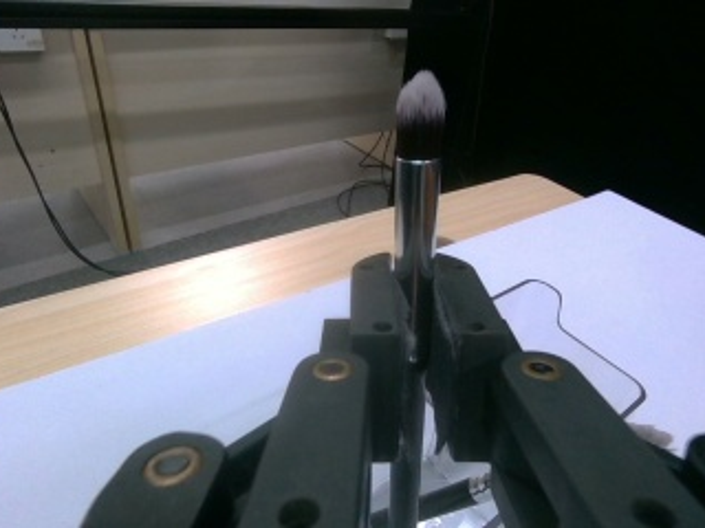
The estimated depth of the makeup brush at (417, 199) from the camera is 9.0 centimeters.
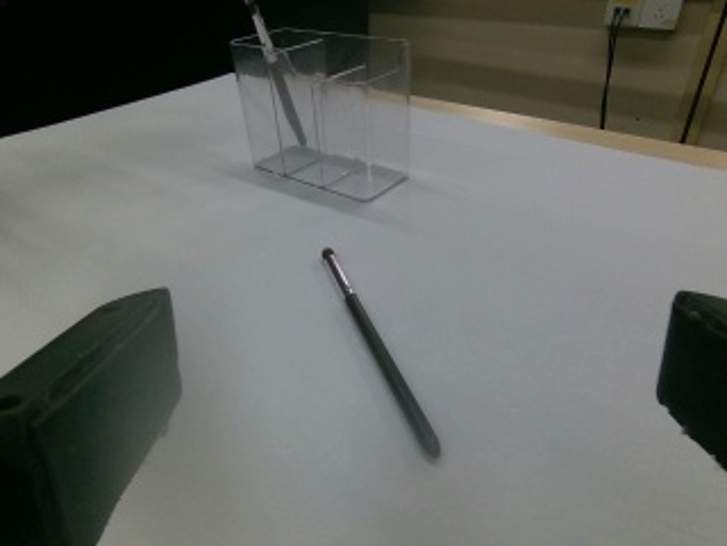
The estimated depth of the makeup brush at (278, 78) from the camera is 34.9 centimeters.
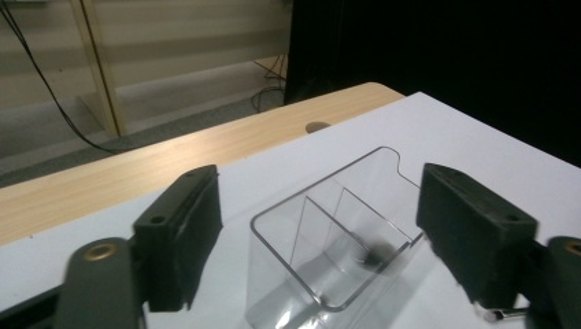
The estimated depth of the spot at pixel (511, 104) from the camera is 92.2 centimeters.
